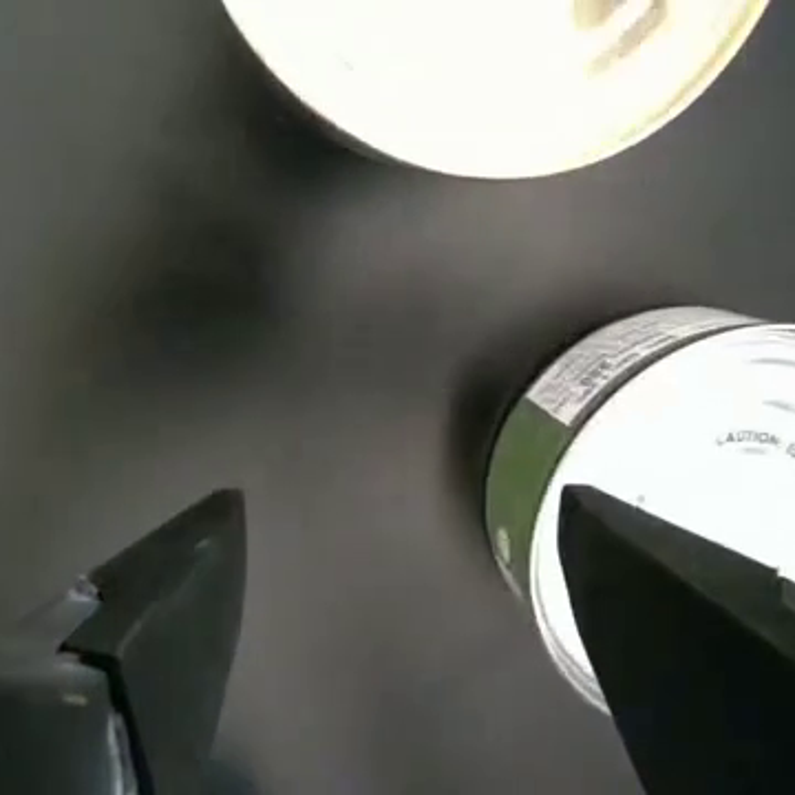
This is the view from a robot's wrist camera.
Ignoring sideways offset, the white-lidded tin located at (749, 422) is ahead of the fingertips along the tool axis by 1.0 in.
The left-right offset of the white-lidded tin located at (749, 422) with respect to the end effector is 2.6 in right.
